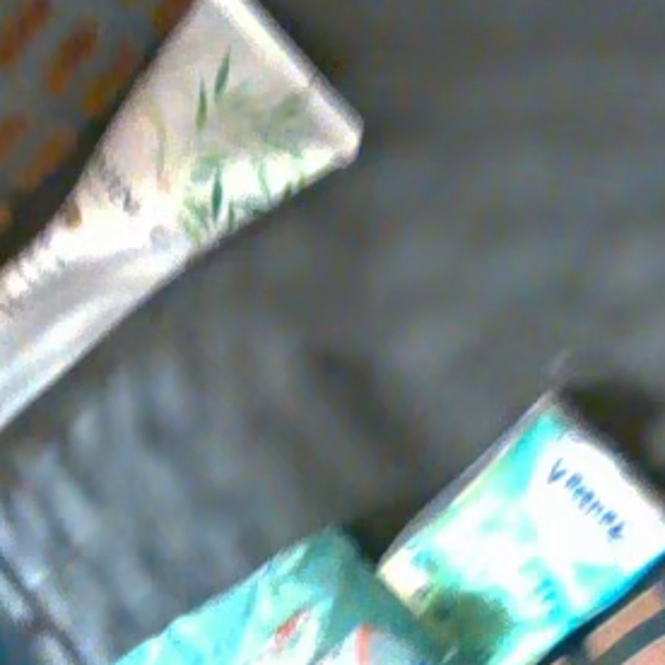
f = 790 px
Tell me if the packet located at (543,533) would slide into a 2.9 cm opening without touching the sides.
Answer: no
The packet located at (543,533): how long?
Answer: 7.9 cm
